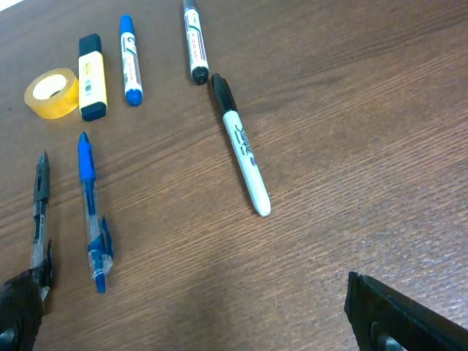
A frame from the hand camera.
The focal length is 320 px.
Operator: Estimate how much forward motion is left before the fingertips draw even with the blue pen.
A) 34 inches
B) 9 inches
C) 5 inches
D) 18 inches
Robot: C
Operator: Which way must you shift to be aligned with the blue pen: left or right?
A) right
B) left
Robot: B
